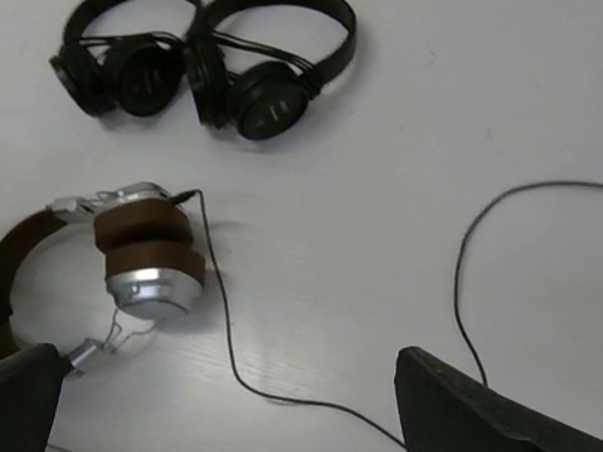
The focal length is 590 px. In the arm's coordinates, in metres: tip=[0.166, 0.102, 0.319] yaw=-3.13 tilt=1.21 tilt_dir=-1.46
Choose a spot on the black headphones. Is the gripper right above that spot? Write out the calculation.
Black headphones: at (266, 99)
Spot straight below the gripper: (356, 439)
Gap right in the picture ≈ -0.051 m
Gap up in the picture ≈ 0.262 m
Picture right, in the arm's axes = (cos(yaw), sin(yaw)) = (cos(-3.13), sin(-3.13)) = (-1.000, -0.012)
Picture up, in the arm's axes = (-sin(yaw), cos(yaw)) = (0.012, -1.000)
Move = gap right × picture right + gap up × picture up = -0.051 × (-1.000, -0.012) + 0.262 × (0.012, -1.000) = (0.054, -0.261) m
Target = tip + move = (0.166, 0.102) + (0.054, -0.261) = (0.220, -0.159) m
Distance to move = √(0.054² + (-0.261)²) = 0.267 m
Lined up (within 0.02 m)? 0.267 ≥ 0.02, so no
